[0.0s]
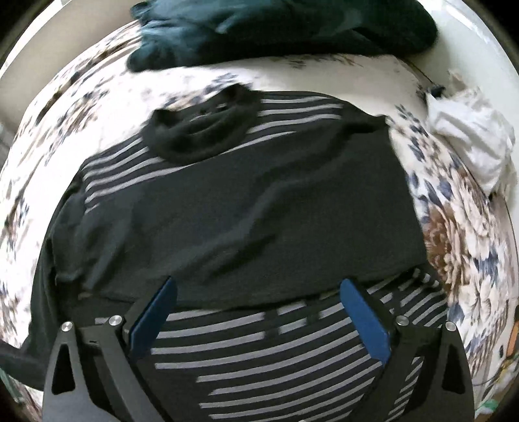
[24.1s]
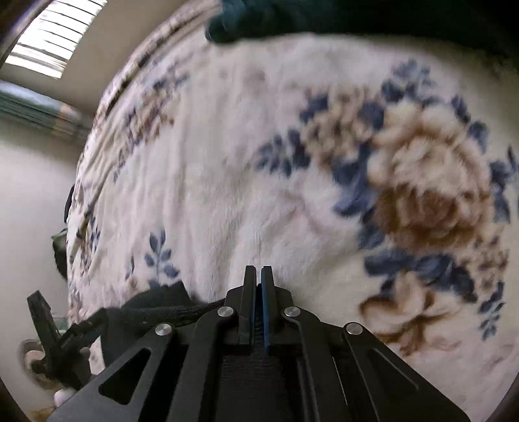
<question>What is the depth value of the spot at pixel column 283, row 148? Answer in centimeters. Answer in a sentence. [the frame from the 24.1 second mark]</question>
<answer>In camera coordinates, the spot at pixel column 283, row 148 has a depth of 15.2 centimeters.</answer>
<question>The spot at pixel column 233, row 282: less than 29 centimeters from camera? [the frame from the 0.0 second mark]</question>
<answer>Yes.</answer>
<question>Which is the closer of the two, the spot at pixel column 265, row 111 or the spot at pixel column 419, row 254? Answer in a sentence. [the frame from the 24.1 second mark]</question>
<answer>In the comparison between the spot at pixel column 265, row 111 and the spot at pixel column 419, row 254, the closer to the camera is the spot at pixel column 419, row 254.</answer>
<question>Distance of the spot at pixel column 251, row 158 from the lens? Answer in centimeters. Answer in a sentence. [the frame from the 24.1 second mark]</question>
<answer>Judging by eye, the spot at pixel column 251, row 158 is 16.5 centimeters from the camera.</answer>
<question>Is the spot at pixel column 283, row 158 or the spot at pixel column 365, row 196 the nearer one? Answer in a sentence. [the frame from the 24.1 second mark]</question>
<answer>Depth-wise, of the spot at pixel column 283, row 158 and the spot at pixel column 365, row 196, the nearer is the spot at pixel column 365, row 196.</answer>
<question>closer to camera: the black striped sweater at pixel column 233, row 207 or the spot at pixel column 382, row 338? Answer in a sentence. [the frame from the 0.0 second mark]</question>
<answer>Looking at the black striped sweater at pixel column 233, row 207 and the spot at pixel column 382, row 338, the camera sits closer to the spot at pixel column 382, row 338.</answer>
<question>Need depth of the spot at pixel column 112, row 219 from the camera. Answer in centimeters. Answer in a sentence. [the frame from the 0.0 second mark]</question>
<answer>From where the picture was taken, the spot at pixel column 112, row 219 is about 20.7 centimeters away.</answer>
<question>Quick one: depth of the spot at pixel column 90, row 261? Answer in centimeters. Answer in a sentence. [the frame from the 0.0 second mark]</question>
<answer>From the lens, the spot at pixel column 90, row 261 is about 19.0 centimeters away.</answer>
